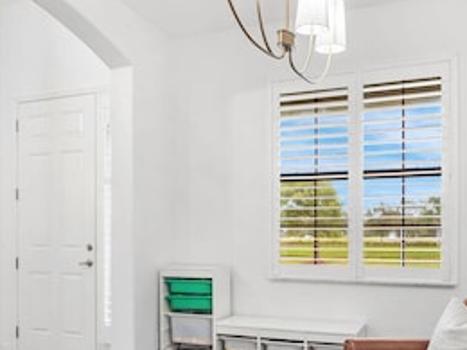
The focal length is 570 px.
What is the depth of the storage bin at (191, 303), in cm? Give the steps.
Edge pixels: (167, 304), (212, 305)
True size ≈ 33.6 cm
Size in the image = √((212 - 167)² + (305 - 304)²) = 45 px
Depth = focal length × true size / size in the image = 570 × 33.6 / 45 = 425.6 cm
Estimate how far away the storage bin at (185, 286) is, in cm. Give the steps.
Edge pixels: (166, 286), (212, 286)
True size ≈ 34.5 cm
Size in the image = 212 - 166 = 46 px
Depth = focal length × true size / size in the image = 570 × 34.5 / 46 = 427.5 cm
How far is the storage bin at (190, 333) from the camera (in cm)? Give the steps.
Edge pixels: (170, 331), (212, 331)
True size ≈ 31.3 cm
Size in the image = 212 - 170 = 42 px
Depth = focal length × true size / size in the image = 570 × 31.3 / 42 = 424.8 cm
